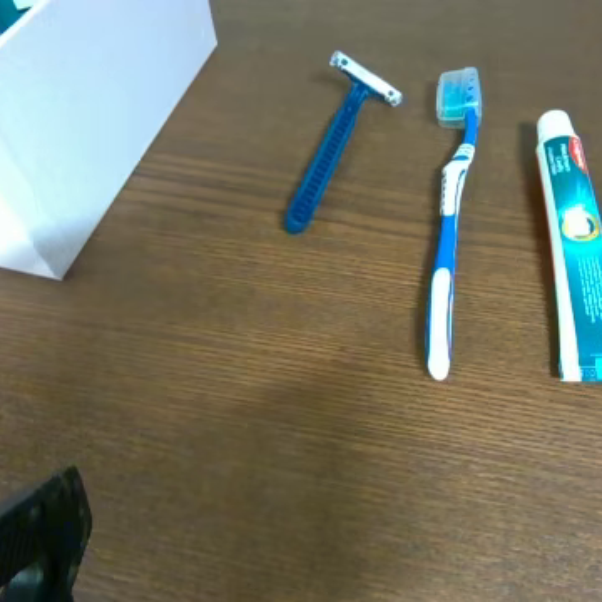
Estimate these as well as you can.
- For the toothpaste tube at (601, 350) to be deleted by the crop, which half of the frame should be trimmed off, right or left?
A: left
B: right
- B
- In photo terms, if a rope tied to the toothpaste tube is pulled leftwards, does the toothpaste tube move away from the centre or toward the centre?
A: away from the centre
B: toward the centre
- B
